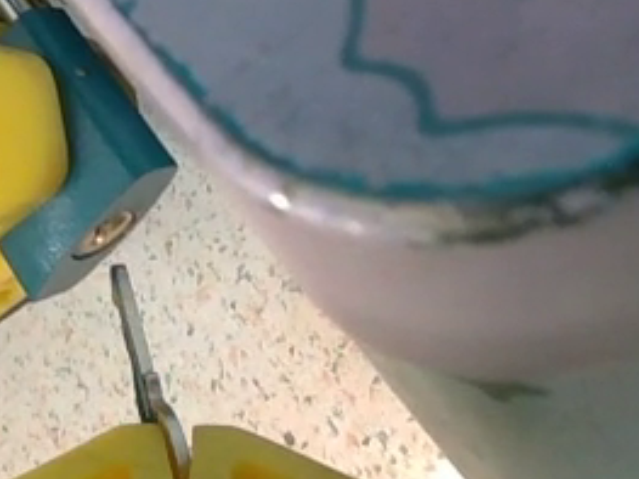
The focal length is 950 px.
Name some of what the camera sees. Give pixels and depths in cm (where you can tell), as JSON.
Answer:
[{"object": "small bluish metal padlock", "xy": [88, 186], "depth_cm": 9.8}, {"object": "thin dark-grey metal key", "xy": [144, 368]}]

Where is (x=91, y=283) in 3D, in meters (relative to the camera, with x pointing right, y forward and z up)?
(-0.074, 0.305, -0.014)

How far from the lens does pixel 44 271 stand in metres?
0.10

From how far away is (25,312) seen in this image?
337 millimetres

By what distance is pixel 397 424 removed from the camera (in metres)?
0.21

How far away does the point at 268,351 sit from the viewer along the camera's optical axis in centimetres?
24.3

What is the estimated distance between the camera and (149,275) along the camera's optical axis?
0.28 m

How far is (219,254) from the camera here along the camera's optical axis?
0.26 metres

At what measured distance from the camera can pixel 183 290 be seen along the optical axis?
0.882 feet

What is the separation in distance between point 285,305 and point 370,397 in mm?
33

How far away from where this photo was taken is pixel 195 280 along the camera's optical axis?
26.5 cm

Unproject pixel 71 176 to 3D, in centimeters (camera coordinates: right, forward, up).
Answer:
(-2.6, 9.9, 0.7)
